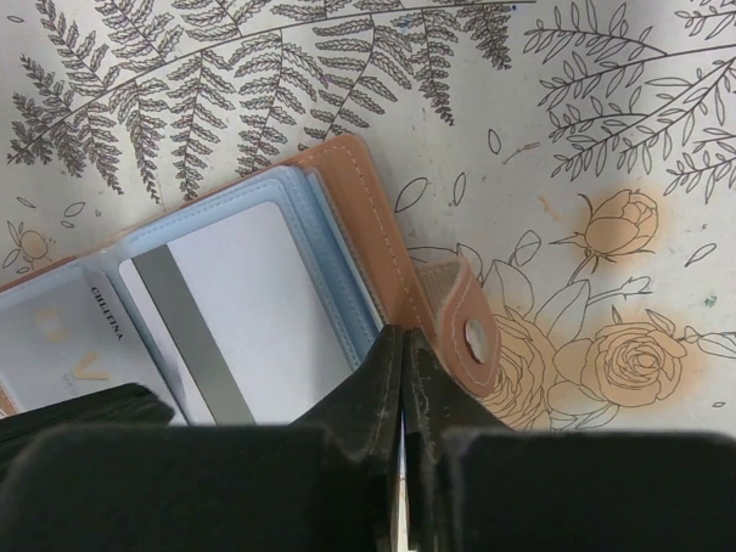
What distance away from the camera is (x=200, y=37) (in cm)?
14.8

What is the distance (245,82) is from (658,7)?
0.107 metres

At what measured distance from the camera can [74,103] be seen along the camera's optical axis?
0.164 metres

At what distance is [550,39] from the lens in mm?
125

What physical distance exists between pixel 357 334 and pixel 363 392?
5.2 centimetres

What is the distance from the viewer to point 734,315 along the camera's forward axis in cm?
13.1

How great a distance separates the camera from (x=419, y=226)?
0.480 feet

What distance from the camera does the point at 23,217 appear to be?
180mm

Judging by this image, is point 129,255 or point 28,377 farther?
point 28,377

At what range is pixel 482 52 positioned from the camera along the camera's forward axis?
0.130m

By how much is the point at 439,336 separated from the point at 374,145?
0.179ft

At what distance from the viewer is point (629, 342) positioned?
0.140 meters

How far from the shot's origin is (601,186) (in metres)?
0.131

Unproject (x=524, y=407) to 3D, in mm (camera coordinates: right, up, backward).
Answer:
(47, -39, -153)

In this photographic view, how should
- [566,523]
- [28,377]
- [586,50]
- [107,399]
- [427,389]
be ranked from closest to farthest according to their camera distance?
1. [566,523]
2. [427,389]
3. [586,50]
4. [107,399]
5. [28,377]

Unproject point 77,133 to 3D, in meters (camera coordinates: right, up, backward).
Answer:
(-0.088, 0.044, -0.166)

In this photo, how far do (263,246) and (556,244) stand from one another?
79mm

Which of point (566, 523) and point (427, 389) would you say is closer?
point (566, 523)

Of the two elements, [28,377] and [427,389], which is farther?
[28,377]

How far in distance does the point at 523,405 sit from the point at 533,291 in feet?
0.117

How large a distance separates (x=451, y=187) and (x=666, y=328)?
0.070 meters

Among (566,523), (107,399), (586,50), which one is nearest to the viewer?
(566,523)

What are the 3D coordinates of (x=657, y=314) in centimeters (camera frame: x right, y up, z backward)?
(7.8, -1.0, -13.6)
